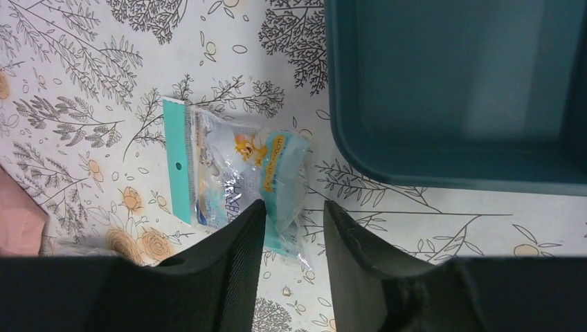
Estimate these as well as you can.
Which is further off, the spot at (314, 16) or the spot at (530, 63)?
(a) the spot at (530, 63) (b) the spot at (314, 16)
b

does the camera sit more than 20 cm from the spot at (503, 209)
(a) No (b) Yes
a

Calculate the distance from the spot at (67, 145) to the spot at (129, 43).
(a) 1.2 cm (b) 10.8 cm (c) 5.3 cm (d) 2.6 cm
b

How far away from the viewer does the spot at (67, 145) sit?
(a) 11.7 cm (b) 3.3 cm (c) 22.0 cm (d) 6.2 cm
c

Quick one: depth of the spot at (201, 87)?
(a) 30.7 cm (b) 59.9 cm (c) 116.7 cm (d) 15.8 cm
d

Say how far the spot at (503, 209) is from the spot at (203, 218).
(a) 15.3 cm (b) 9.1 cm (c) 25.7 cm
a

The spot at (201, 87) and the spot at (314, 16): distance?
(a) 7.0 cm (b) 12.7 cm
a

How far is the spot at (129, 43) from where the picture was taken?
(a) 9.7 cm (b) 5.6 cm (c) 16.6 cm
c

